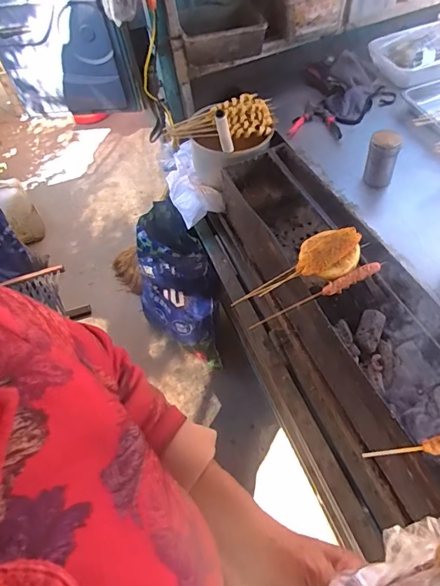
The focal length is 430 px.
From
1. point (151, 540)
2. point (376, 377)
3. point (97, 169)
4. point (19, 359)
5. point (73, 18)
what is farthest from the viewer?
point (97, 169)

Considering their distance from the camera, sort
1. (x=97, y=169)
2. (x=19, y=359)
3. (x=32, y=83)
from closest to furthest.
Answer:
(x=19, y=359) < (x=32, y=83) < (x=97, y=169)

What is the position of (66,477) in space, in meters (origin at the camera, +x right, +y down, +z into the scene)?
(-0.078, 0.093, 0.223)

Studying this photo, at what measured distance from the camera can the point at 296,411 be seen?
1064 mm

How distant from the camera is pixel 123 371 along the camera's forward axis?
42.8 centimetres

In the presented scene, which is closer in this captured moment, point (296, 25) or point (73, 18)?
point (296, 25)

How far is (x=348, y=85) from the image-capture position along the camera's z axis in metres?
1.167

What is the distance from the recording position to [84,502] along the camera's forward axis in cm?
23.0

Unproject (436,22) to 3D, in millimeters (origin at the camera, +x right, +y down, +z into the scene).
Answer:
(632, -789, 1222)

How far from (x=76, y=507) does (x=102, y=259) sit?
180.3 centimetres

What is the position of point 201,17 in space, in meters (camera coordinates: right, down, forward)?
(-0.052, -0.778, 1.183)

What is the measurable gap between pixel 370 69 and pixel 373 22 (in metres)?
0.148

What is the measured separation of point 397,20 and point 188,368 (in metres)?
1.319

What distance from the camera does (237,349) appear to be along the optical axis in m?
1.587

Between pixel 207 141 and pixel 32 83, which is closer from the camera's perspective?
pixel 207 141

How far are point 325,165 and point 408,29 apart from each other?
0.520 meters

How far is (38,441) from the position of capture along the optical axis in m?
0.203

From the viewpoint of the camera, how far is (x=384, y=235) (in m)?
1.007

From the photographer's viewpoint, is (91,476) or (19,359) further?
(91,476)

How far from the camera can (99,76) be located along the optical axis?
1.851 metres

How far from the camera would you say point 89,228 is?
202.4 centimetres

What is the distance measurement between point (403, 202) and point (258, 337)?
50.6 cm

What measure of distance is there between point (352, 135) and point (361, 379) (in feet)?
2.165
